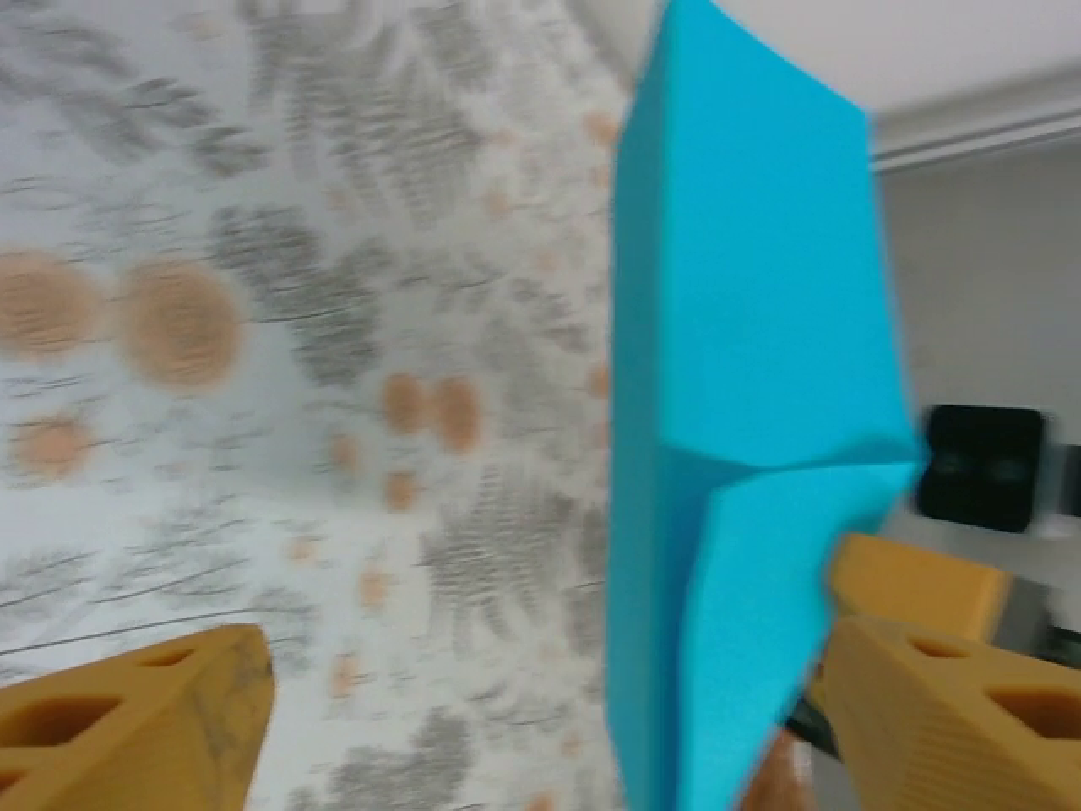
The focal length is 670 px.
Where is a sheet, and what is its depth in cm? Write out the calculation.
Pixel: (744, 374)
Edge pixels: (760, 755), (774, 52)
Size in the image = sqrt((774 - 760)^2 + (755 - 52)^2) = 703 px
True size ≈ 16.0 cm
Distance from the camera = focal length * true size / size in the image = 670 * 16.0 / 703 = 15.2 cm
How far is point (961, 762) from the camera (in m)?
0.07
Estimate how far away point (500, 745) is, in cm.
34.7
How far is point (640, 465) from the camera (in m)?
0.14
